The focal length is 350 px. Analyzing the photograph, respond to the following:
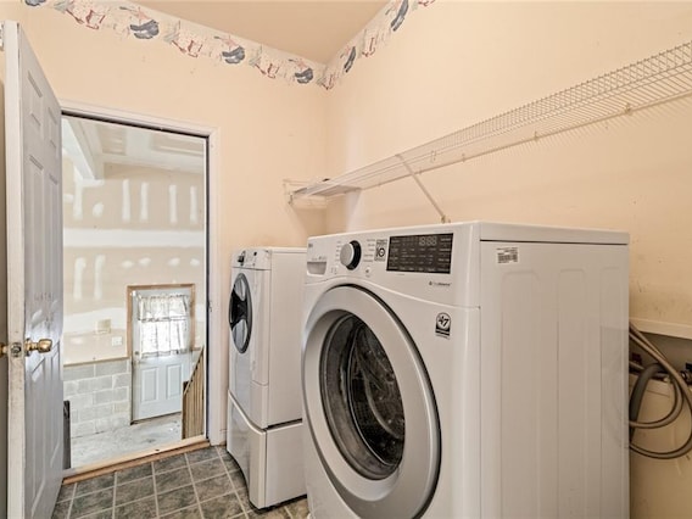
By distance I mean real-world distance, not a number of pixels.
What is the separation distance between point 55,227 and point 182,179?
3015mm

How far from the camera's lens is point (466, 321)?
2.17 feet

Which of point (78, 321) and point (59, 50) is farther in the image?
point (78, 321)

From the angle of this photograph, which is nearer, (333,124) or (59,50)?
(59,50)

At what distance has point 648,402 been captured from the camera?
98 centimetres

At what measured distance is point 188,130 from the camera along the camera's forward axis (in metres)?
2.15

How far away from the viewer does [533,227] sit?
2.45ft

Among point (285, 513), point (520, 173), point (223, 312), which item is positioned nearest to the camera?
point (520, 173)

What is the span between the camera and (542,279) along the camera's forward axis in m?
0.76

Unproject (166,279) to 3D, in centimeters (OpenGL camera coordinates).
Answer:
(-219, -25, -420)

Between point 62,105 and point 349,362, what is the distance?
6.47 feet

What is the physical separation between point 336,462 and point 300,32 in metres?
2.39

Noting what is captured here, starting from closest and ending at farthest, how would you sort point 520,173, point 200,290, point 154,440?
point 520,173 → point 154,440 → point 200,290

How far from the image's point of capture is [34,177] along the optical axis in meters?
1.20

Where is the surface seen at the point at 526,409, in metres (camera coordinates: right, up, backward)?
(0.37, -0.31, -0.74)

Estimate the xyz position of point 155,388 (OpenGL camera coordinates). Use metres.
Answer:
(-2.33, -1.57, -4.19)

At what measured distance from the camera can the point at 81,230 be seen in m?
3.80

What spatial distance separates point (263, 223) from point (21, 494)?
67.7 inches

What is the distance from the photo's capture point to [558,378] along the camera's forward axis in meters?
0.79

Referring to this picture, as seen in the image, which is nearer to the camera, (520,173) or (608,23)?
(608,23)

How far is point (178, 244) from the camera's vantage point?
14.1 ft

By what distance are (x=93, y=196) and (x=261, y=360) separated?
360cm

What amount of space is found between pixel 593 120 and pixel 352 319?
3.23ft
